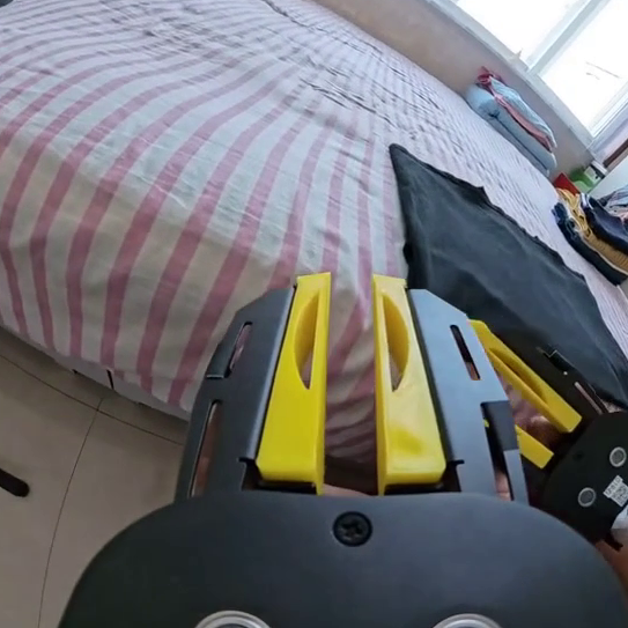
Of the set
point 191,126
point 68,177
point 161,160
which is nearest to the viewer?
point 68,177

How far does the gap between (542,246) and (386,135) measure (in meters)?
0.613

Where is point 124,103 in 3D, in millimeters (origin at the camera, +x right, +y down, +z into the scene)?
(-260, -268, 335)

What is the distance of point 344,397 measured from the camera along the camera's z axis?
0.412m

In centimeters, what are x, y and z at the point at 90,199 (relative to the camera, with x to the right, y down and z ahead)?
(-23.6, -11.1, 28.2)

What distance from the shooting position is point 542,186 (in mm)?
1725

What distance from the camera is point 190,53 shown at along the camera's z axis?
0.524 m

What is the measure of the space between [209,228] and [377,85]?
1175 mm

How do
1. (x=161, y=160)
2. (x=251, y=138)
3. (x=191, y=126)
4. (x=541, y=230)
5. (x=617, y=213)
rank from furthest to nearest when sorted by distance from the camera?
(x=617, y=213)
(x=541, y=230)
(x=251, y=138)
(x=191, y=126)
(x=161, y=160)

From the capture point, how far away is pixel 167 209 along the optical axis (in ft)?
1.019

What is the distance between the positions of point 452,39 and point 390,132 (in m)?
2.547

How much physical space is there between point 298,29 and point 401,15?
1.871 meters

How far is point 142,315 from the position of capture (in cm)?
34.0

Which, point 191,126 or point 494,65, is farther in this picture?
point 494,65

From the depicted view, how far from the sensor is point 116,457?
826 millimetres

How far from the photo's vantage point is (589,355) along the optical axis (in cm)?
58.7

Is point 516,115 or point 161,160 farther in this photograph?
point 516,115

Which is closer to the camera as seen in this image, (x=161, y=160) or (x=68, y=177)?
(x=68, y=177)

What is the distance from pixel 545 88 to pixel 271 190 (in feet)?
12.428

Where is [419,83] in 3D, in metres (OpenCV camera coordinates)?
(0.595, -1.323, 1.518)

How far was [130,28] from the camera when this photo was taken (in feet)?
1.570

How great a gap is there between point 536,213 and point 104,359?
5.186ft

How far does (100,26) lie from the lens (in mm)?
432
